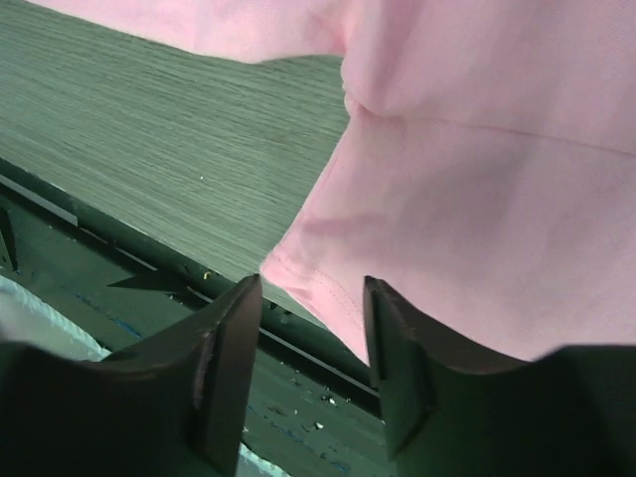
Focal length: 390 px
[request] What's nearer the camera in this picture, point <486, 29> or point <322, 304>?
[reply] Point <486, 29>
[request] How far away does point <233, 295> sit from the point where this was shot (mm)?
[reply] Approx. 118 mm
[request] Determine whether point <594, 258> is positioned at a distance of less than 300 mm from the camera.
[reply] Yes
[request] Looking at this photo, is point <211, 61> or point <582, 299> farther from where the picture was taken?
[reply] Point <211, 61>
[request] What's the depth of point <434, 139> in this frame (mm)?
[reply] Approx. 139 mm
